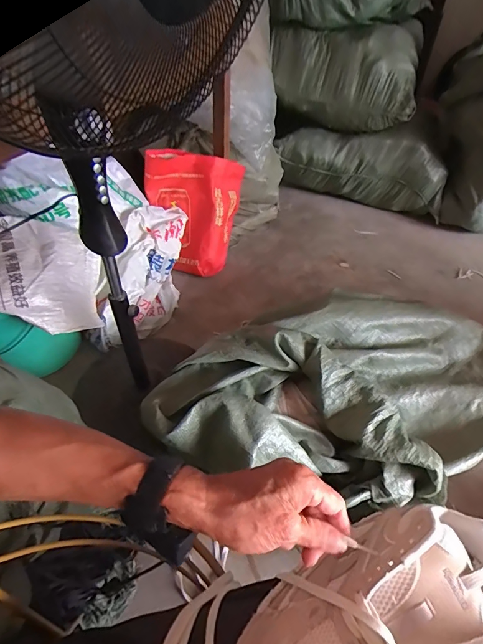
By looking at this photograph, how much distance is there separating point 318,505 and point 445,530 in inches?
4.50

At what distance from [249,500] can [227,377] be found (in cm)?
52.4

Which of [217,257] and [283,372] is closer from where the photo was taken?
[283,372]

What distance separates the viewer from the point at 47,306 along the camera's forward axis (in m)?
0.802

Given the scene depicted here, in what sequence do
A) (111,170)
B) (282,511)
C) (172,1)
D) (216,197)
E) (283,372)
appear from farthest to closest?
1. (216,197)
2. (111,170)
3. (283,372)
4. (172,1)
5. (282,511)

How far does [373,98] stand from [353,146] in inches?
7.33

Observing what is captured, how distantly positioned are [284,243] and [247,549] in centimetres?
135.4

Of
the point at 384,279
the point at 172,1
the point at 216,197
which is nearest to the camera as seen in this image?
the point at 172,1

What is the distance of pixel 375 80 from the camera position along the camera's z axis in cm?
135.4

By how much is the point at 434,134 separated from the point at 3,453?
192.7 cm

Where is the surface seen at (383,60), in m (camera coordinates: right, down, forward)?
(0.515, -0.952, 1.307)

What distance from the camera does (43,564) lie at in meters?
0.577

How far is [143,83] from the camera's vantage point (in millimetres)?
452

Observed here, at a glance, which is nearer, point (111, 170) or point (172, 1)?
point (172, 1)

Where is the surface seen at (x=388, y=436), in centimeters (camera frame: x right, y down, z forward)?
(28.8, 22.4, 70.3)

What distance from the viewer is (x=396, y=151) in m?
1.502

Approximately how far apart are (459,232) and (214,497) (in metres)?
1.774

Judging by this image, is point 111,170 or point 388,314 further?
point 111,170

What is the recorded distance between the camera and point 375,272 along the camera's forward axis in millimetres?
1405

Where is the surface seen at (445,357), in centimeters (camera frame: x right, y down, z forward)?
(53.3, 9.2, 93.5)

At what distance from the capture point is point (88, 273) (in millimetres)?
908

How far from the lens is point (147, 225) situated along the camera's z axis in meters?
1.100

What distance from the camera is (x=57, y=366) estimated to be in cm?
104.5
